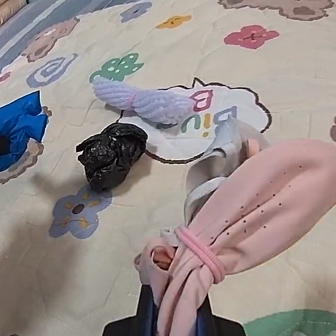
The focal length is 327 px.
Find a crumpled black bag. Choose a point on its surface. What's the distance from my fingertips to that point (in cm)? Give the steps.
Where the fingertips would meet: at (176, 300), depth ≈ 12.9 cm
Crumpled black bag: at (113, 157), depth ≈ 32.8 cm
Ahead = object depth - fingertip depth = 32.8 - 12.9 = 19.9 cm
Right of the fingertips ≈ -6.3 cm
Down from the fingertips ≈ -9.2 cm
Straight-line distance = √(ahead² + right² + down²) = √(19.9² + (-6.3)² + (-9.2)²) = 22.8 cm
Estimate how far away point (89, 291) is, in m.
0.279
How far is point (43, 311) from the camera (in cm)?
27.7
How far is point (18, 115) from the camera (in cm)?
27.7
